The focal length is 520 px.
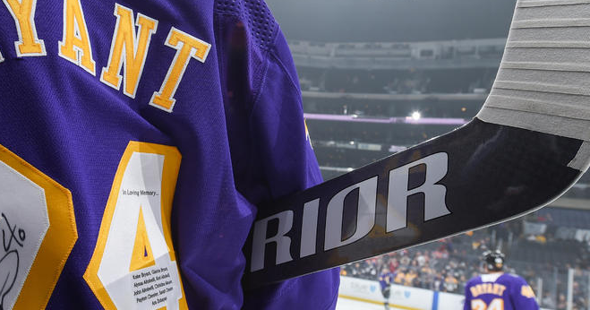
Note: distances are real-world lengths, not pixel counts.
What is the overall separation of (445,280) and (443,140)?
13962mm

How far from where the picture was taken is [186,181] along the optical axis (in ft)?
1.82

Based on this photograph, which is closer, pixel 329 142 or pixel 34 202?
pixel 34 202

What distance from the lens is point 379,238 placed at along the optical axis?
23.3 inches

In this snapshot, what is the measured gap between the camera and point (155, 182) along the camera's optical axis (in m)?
0.53

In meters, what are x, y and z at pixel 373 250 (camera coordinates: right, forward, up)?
(0.09, 0.60, -0.11)

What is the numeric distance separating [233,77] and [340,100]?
21.8 meters

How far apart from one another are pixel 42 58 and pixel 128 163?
0.13 meters

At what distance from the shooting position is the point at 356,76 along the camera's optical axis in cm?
2325

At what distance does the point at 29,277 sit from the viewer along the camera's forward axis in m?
0.41

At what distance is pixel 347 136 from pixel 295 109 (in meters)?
20.8

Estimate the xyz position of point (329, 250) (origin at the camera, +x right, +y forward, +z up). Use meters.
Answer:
(0.04, 0.63, -0.11)

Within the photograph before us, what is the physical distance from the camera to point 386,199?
1.96 feet

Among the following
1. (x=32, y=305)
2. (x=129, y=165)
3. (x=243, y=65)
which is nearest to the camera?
(x=32, y=305)

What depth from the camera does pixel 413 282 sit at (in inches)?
520

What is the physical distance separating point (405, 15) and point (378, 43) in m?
1.72

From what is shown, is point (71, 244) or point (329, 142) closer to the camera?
point (71, 244)

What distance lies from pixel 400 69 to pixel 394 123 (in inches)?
128

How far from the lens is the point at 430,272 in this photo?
14597mm

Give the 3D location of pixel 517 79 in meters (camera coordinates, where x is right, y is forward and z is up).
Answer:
(0.21, 0.53, 0.07)

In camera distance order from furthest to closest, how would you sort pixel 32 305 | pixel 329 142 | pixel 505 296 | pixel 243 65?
1. pixel 329 142
2. pixel 505 296
3. pixel 243 65
4. pixel 32 305

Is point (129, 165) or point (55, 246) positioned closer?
point (55, 246)

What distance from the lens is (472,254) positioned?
50.8 feet
